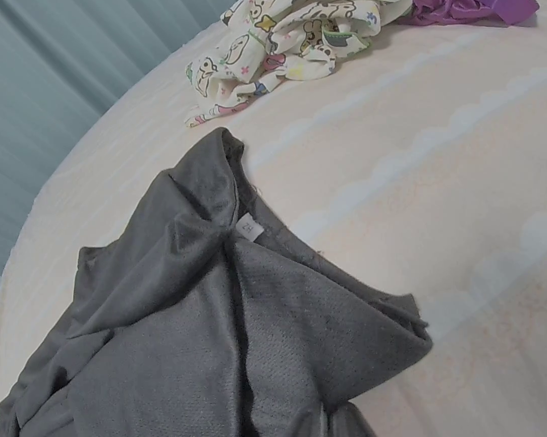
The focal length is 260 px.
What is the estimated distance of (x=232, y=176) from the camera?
6.37 inches

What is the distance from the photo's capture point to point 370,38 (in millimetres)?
236

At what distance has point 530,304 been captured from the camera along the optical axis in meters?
0.063

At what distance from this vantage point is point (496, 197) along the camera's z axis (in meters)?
0.093

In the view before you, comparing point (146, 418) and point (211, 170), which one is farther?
point (211, 170)

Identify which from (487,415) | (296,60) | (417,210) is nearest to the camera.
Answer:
(487,415)

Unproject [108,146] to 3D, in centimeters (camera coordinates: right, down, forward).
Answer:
(-36.2, -16.6, 53.9)

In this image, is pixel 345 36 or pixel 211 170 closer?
pixel 211 170

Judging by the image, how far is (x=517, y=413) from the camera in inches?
1.81

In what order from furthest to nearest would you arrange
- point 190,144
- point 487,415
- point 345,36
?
point 190,144
point 345,36
point 487,415

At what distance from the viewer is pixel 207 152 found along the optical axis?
0.177 meters

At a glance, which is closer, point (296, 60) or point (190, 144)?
point (296, 60)

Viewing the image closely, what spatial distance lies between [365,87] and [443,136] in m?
0.084

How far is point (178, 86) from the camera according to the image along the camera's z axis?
1.578ft

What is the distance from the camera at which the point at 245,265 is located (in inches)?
4.87

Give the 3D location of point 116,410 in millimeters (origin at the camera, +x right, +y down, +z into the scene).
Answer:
(-93, 100, 112)

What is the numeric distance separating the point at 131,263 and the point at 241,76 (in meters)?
0.188

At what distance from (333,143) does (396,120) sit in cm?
4.2

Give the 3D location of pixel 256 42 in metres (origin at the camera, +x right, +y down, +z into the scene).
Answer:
(-0.021, -0.161, 0.224)

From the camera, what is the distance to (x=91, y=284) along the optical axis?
0.194 meters

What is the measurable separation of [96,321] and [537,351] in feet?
0.778

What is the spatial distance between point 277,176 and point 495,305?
0.140 metres

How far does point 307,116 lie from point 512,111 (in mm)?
138
